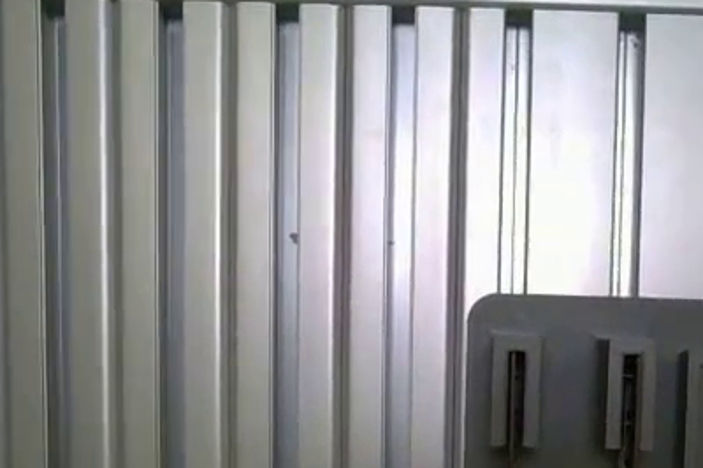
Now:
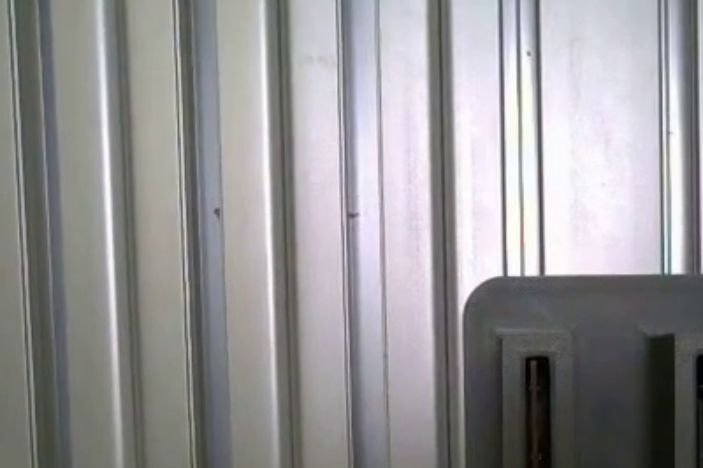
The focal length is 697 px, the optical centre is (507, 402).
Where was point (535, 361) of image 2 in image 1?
[515, 354]
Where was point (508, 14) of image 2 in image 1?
[508, 106]
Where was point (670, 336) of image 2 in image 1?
[607, 341]
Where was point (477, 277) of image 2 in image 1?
[479, 293]
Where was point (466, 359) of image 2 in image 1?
[469, 351]
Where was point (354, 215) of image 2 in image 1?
[391, 243]
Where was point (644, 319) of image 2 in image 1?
[594, 327]
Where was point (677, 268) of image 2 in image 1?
[621, 292]
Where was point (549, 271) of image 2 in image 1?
[530, 291]
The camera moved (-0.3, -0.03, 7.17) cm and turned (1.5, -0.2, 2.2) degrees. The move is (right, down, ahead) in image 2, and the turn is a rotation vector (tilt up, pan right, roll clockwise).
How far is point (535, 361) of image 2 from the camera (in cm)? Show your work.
Match in image 1: (515, 354)
Lens distortion: small
Corrected for the turn = (515, 354) rotated by (-1.5, 0.2, -2.2) degrees = (516, 372)
Shift in x = 516 − 535 = -19 px
Pixels from centre = 516 − 507 = 9 px
Depth = (focal length × move right − pixels from centre × move ahead) ÷ shift = (697 × (-0.3) − 9 × 7.17) ÷ (-19) = (-209.1 − 64.53) ÷ (-19) = -273.63 ÷ (-19) = 14.4 cm
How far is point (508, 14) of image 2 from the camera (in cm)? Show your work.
Match in image 1: (508, 106)
Lens distortion: small
Corrected for the turn = (508, 106) rotated by (-1.5, 0.2, -2.2) degrees = (500, 127)
Shift in y = 127 − 14 = 113 px
Pixels from centre = 127 − 402 = -275 px
Depth = (focal length × move down − pixels from centre × move ahead) ÷ shift = (697 × (-0.03) − (-275) × 7.17) ÷ 113 = (-20.91 − (-1971.75)) ÷ 113 = 1950.84 ÷ 113 = 17.3 cm
